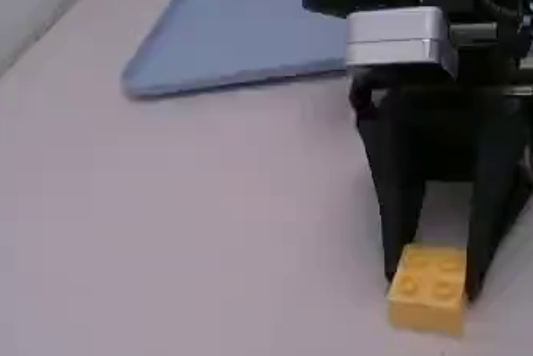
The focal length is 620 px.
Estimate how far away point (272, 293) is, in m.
0.319
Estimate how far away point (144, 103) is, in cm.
52.1
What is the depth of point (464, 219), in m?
0.339
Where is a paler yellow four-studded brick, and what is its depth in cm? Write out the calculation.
Position in the image: (427, 301)
Edge pixels: (423, 329), (433, 248)
Span in pixels = √((433 − 423)² + (329 − 248)²) = 82 px
Actual span ≈ 3.8 cm
Depth = focal length × actual span / span in pixels = 620 × 3.8 / 82 = 28.7 cm
